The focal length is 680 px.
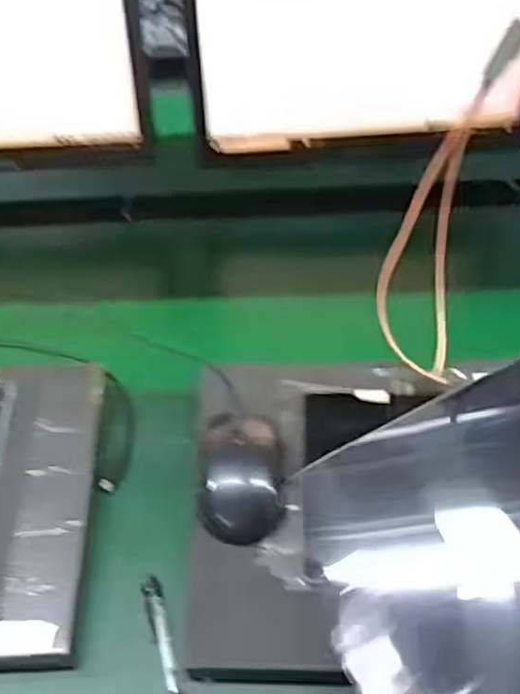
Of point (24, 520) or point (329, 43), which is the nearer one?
point (24, 520)

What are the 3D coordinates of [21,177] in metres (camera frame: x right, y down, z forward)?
(-0.281, -0.194, 0.809)

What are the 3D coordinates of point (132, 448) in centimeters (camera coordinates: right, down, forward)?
(-10.8, 8.8, 56.2)

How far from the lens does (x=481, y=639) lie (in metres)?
0.272

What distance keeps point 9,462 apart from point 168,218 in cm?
40.8

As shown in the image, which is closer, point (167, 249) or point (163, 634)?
point (163, 634)

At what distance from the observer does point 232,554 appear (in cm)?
46.2

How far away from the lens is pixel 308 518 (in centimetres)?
46.2

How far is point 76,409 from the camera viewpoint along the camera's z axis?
1.810ft

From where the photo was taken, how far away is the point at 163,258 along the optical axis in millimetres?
847

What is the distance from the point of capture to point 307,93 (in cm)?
76.2

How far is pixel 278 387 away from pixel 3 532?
9.55 inches

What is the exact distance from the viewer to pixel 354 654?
287 mm

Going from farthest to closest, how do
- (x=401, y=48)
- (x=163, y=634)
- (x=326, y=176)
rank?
1. (x=326, y=176)
2. (x=401, y=48)
3. (x=163, y=634)

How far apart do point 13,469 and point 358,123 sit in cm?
51.8

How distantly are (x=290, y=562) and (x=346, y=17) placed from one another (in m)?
0.531

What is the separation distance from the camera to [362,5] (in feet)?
2.313

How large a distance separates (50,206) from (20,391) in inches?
13.02

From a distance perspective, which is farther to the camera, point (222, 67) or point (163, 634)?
point (222, 67)

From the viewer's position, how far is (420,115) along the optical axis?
0.768 meters

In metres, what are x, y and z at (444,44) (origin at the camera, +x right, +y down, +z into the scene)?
(0.175, -0.287, 0.722)

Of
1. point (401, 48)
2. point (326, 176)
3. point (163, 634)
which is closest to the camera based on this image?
point (163, 634)
